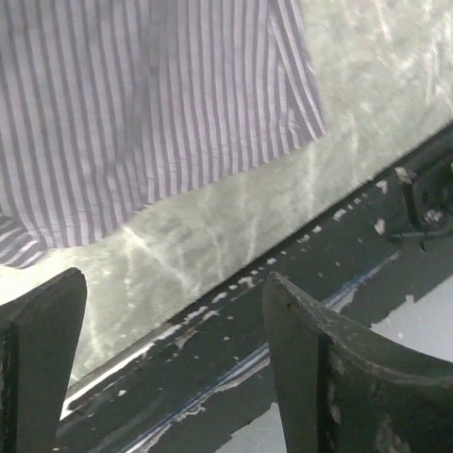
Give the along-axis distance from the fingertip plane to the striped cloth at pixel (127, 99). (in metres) 0.104
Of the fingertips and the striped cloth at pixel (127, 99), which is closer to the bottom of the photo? the fingertips
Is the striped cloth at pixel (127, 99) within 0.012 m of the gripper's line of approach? nope
